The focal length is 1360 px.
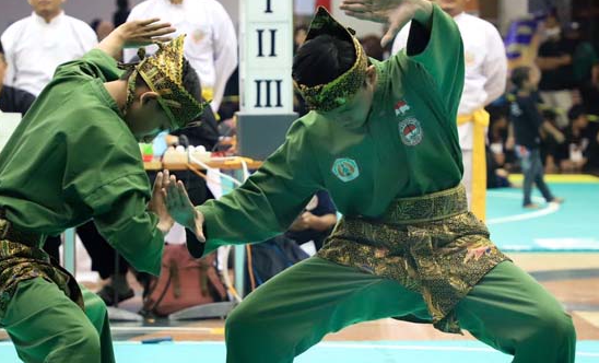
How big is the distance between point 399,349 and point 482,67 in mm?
2566

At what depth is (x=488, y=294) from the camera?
3823mm

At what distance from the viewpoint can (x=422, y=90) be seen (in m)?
3.90

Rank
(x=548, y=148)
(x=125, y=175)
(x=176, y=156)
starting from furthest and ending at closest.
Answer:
(x=548, y=148)
(x=176, y=156)
(x=125, y=175)

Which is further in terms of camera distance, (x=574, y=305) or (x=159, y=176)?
(x=574, y=305)

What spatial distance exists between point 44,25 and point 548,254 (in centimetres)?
372

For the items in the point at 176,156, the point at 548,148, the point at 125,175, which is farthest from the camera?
the point at 548,148

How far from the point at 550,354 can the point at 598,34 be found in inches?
571

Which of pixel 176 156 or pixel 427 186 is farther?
pixel 176 156

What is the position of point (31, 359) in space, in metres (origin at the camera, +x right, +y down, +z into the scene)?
(-0.77, 0.51, 3.84)

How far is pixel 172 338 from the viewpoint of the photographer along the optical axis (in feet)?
20.9

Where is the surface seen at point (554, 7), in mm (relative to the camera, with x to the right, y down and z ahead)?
(3119, -2130, 16830)

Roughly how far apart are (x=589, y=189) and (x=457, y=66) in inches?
406

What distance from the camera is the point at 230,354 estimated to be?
3.93m

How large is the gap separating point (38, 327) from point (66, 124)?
55 centimetres

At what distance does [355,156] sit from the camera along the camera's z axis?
390cm

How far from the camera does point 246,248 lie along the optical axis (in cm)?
715

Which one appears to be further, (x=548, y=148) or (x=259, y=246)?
(x=548, y=148)

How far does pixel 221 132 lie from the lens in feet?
27.2

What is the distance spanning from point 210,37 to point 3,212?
4435 mm

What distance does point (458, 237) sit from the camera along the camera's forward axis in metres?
3.93

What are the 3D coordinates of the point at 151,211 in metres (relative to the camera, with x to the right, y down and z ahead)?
(-0.40, 0.08, 3.64)

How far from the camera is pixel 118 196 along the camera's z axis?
11.3 ft
